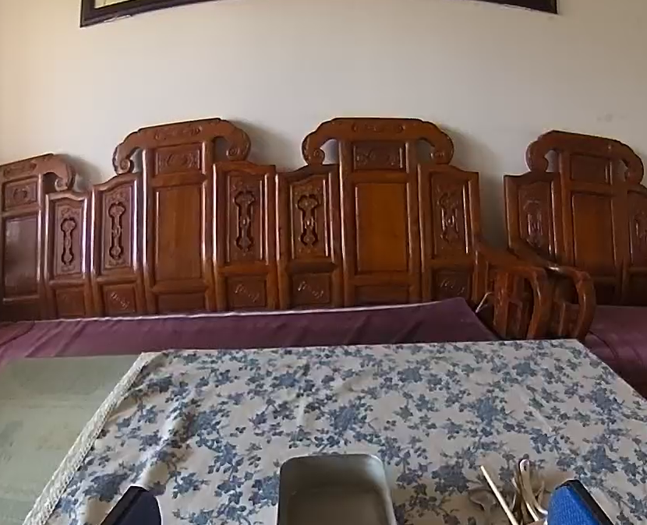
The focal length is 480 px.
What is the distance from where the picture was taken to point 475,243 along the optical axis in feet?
5.339

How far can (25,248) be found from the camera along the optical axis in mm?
1684

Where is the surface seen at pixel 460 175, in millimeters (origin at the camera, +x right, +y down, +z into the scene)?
(475, -319, 1635)

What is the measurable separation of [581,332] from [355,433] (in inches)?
29.03

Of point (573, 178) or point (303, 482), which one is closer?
point (303, 482)

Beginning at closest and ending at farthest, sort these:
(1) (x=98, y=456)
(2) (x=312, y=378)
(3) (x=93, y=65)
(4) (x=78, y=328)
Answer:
(1) (x=98, y=456) < (2) (x=312, y=378) < (4) (x=78, y=328) < (3) (x=93, y=65)

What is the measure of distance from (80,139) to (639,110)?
222.8 cm

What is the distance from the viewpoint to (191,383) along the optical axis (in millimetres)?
852

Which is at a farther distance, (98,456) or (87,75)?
(87,75)

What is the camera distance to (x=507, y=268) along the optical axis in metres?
1.295

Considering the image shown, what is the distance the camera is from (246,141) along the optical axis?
65.15 inches

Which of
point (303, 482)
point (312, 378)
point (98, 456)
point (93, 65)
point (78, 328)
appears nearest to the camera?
point (303, 482)

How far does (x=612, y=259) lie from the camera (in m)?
1.606

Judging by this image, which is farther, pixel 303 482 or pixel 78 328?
pixel 78 328

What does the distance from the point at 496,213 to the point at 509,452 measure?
1.241 meters

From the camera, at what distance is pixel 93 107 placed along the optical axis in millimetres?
1667

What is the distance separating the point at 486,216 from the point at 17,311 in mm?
1874

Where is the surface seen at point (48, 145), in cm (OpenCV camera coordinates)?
(-111.1, -52.5, 169.3)

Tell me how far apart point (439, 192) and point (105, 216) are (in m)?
1.216

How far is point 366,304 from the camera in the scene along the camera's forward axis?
64.53 inches

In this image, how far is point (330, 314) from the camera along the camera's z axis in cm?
154.9

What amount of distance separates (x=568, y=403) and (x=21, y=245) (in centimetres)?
194.5

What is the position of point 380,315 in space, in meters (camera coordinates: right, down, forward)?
(0.181, 0.165, 1.503)
